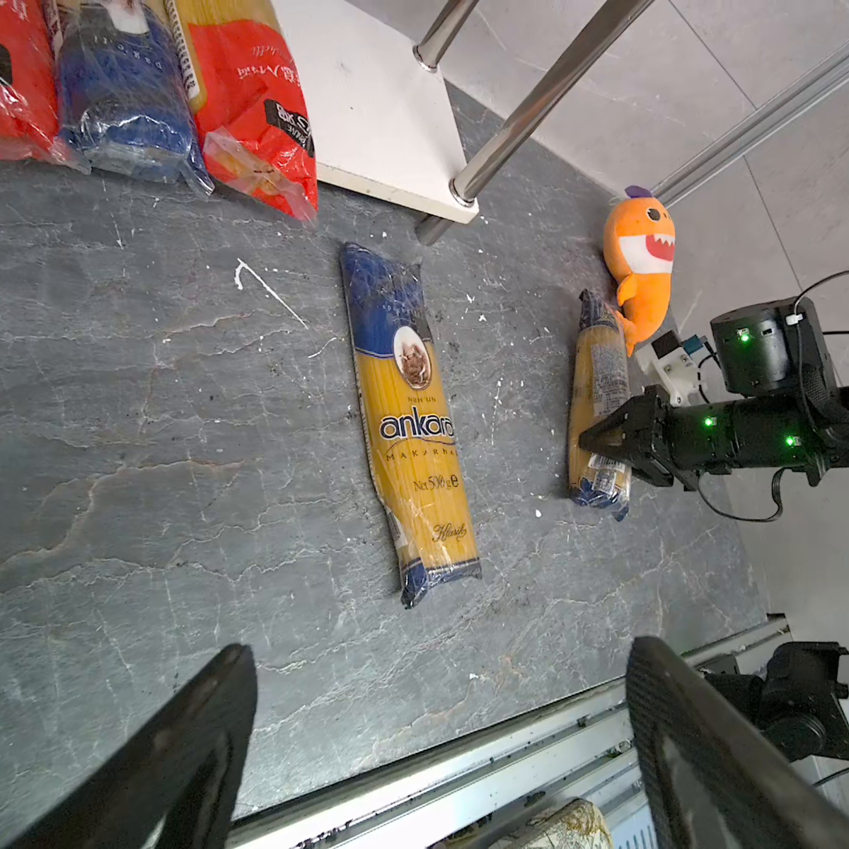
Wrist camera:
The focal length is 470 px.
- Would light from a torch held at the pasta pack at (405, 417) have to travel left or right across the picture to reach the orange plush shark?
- Right.
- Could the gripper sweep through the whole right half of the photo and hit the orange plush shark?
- Yes.
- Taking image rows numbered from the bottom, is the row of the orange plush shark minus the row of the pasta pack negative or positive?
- Positive.
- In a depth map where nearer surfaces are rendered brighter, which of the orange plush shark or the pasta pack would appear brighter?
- The pasta pack.
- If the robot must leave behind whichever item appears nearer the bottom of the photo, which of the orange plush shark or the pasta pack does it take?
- The orange plush shark.
